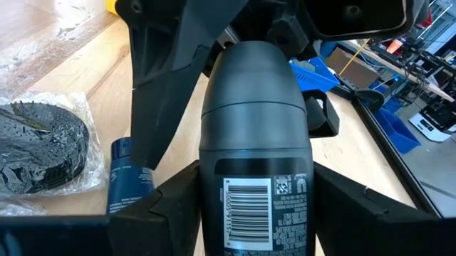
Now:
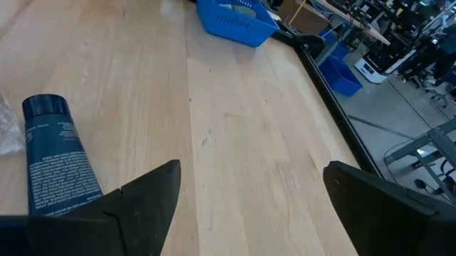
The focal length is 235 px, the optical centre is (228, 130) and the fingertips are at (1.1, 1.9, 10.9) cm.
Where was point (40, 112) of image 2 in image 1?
[125, 154]
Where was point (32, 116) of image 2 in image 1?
[118, 157]
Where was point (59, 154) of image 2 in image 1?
[135, 197]
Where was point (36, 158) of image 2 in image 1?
[116, 199]
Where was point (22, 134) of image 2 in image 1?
[107, 173]
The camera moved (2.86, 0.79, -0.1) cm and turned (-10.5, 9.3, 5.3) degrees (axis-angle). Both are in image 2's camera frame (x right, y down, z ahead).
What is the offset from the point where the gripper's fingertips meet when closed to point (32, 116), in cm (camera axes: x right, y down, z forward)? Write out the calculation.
Match in image 1: (118, 157)
Lens distortion: small
With the camera's turn undone = (118, 157) rotated by (10.5, -9.3, -5.3) degrees = (70, 127)
Disparity in x = 70 - 32 = 38 px
Pixels from centre = 70 - 228 = -158 px
Depth = (focal length · move right - pixels from centre · move ahead) / disparity = (235 · 2.86 - (-158) · (-0.1)) / 38 = (672.1 - 15.8) / 38 = 656.3 / 38 = 17.3 cm
Right of the camera ≈ -14.6 cm
Down from the camera ≈ -1.0 cm
Offset = (right, down, depth) - fingertips = (-14.6, -1.0, 17.3) - (1.1, 1.9, 10.9) = (-15.7, -2.9, 6.4) cm
Between the fingers? no
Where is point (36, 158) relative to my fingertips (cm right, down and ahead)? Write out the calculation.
Match in image 1: (116, 199)
Lens distortion: small
With the camera's turn undone = (116, 199) rotated by (10.5, -9.3, -5.3) degrees = (76, 171)
Disparity in x = 76 - 36 = 40 px
Pixels from centre = 76 - 228 = -152 px
Depth = (focal length · move right - pixels from centre · move ahead) / disparity = (235 · 2.86 - (-152) · (-0.1)) / 40 = (672.1 - 15.2) / 40 = 656.9 / 40 = 16.4 cm
Right of the camera ≈ -13.6 cm
Down from the camera ≈ 2.0 cm
Offset = (right, down, depth) - fingertips = (-13.6, 2.0, 16.4) - (1.1, 1.9, 10.9) = (-14.7, 0.1, 5.5) cm
Between the fingers? no
